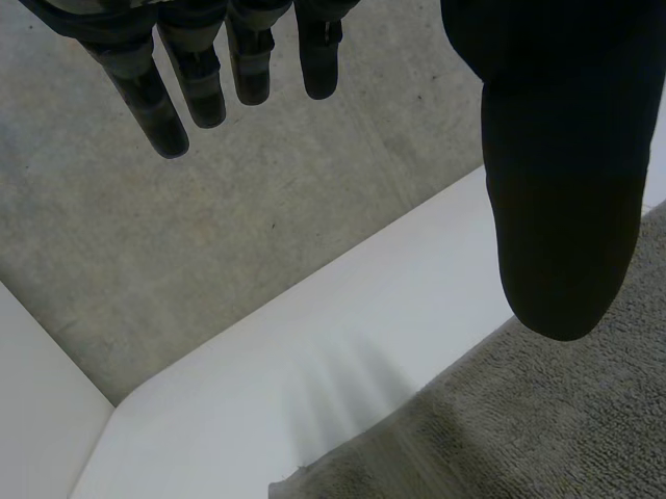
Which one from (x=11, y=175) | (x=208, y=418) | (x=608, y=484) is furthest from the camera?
(x=11, y=175)

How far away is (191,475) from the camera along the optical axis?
0.35m

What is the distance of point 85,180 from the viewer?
564 millimetres

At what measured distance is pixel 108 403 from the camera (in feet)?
1.98

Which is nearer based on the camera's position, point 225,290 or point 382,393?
point 382,393

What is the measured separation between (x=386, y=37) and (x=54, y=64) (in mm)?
464

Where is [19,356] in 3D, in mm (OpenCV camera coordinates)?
(-388, 127, 499)

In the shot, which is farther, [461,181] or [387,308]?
[461,181]

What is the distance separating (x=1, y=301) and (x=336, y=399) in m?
0.48

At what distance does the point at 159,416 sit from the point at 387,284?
1.035ft

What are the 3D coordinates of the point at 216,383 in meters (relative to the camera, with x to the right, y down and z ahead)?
(-0.139, 0.155, 0.484)

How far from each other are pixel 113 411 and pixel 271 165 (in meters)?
0.43

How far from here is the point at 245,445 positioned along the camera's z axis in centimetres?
34.4

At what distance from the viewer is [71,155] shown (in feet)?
1.82

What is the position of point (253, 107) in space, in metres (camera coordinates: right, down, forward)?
(-0.118, -0.214, 0.597)

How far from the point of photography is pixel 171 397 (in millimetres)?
520

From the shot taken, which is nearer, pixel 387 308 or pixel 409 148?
pixel 387 308

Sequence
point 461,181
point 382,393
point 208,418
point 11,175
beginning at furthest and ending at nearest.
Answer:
point 461,181 > point 11,175 > point 208,418 > point 382,393

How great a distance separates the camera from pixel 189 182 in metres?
0.60

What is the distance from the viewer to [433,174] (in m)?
0.68

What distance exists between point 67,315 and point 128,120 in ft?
0.97

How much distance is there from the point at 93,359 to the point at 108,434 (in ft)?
0.43

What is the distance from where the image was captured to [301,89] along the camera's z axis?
608mm
